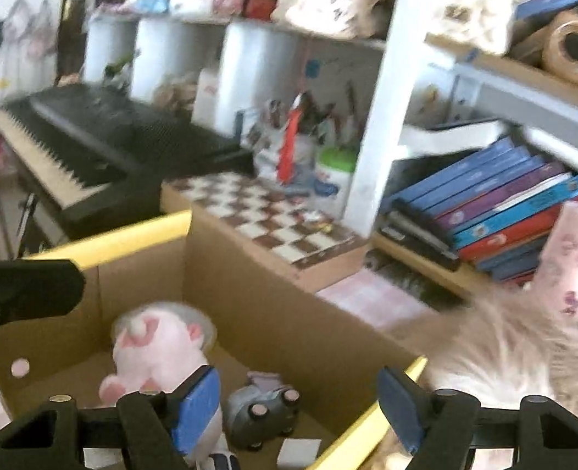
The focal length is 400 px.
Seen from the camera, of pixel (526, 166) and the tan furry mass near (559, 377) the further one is pixel (526, 166).
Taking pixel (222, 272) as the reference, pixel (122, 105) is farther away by 59 cm.
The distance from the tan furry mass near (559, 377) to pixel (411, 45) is 39 cm.
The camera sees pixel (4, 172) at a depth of 205 cm.
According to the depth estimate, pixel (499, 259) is 50 cm from the camera.
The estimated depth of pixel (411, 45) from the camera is 44 cm.
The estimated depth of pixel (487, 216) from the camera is 51 cm.
